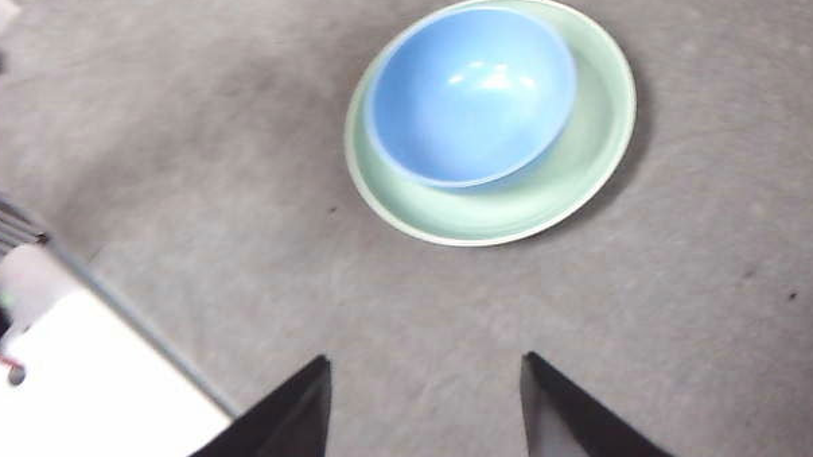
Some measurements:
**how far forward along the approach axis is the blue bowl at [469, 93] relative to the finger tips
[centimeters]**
It's 34.8 centimeters.

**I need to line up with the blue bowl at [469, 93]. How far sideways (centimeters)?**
3.4 centimeters right, approximately.

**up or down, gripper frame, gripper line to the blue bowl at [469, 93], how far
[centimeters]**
About 0.3 centimeters up.

